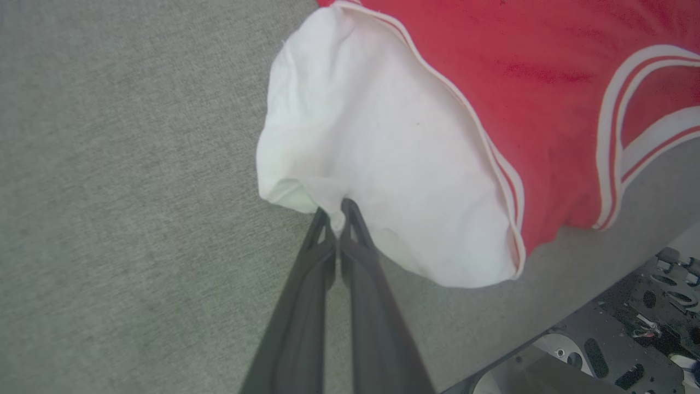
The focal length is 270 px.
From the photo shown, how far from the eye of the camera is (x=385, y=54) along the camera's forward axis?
0.445 ft

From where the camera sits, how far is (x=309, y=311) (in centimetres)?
6.3

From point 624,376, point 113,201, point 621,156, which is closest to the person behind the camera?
point 113,201

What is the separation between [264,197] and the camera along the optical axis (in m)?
0.12

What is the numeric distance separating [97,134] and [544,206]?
224mm

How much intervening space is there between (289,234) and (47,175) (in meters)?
0.12

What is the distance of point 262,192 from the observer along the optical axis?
120 mm

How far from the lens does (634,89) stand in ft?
0.51

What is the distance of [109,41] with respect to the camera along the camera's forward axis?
129 millimetres

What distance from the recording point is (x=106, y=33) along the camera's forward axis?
0.13 meters

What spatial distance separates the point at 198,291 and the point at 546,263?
0.617 ft

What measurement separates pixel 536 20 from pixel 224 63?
174 mm

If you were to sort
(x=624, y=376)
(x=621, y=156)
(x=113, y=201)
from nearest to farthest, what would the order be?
(x=113, y=201) < (x=621, y=156) < (x=624, y=376)

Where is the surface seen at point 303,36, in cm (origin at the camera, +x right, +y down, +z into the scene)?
(-2.1, -7.2, 12.7)

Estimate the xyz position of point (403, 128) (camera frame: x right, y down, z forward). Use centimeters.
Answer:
(2.7, -3.0, 13.5)

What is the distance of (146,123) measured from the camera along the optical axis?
0.13m

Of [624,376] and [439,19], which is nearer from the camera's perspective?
[439,19]

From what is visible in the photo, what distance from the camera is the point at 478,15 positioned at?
144 millimetres

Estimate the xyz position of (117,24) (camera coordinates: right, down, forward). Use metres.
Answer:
(-0.118, -0.084, 0.130)

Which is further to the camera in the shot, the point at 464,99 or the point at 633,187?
the point at 633,187

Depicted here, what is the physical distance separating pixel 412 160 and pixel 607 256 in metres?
0.15

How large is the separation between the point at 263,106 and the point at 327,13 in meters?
0.05
